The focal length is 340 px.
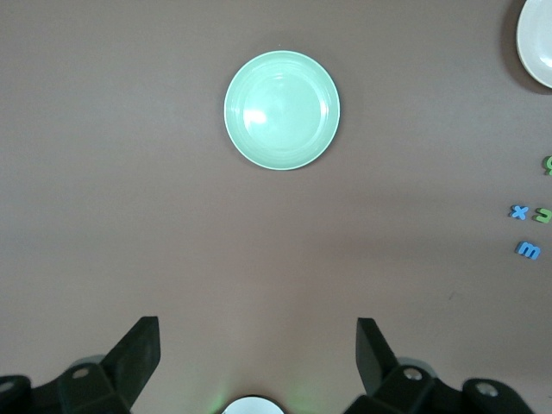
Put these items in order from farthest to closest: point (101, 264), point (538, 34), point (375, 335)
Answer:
point (101, 264), point (538, 34), point (375, 335)

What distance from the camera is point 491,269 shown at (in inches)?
25.15

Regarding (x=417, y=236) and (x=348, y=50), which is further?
(x=417, y=236)

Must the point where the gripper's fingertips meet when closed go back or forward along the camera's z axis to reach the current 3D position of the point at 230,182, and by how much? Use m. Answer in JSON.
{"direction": "forward", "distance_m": 0.463}

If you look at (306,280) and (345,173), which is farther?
(306,280)

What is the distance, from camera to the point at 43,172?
639mm

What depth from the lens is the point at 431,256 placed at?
638mm

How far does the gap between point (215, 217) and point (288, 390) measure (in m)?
0.399

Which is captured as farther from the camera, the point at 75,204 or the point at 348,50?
the point at 75,204

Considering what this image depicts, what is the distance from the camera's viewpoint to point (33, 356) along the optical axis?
71.5 cm

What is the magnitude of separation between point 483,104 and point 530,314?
419mm

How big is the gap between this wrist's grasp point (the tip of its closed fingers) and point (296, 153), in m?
0.470

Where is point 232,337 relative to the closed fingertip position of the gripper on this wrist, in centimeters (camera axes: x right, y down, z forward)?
(-8.5, 20.0, 52.4)

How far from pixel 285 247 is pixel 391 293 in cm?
22.9

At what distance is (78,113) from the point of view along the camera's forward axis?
2.020 ft

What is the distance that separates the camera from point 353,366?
2.257 feet

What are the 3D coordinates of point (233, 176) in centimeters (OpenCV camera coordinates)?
(-8.5, -6.4, 62.5)

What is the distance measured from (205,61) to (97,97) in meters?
0.212

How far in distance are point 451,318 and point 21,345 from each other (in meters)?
0.900

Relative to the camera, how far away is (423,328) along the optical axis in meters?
0.665

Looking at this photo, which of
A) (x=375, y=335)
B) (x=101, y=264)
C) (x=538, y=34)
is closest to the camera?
(x=375, y=335)

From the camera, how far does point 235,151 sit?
616 mm

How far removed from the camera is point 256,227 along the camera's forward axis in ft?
2.106

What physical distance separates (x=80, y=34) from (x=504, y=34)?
28.98 inches

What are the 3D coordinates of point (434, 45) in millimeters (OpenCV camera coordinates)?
(267, -284, 568)

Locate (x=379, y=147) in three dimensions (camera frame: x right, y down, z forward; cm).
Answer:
(18.2, -11.4, 60.4)

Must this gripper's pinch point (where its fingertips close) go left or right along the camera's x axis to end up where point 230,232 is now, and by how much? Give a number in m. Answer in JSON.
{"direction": "left", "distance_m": 0.082}
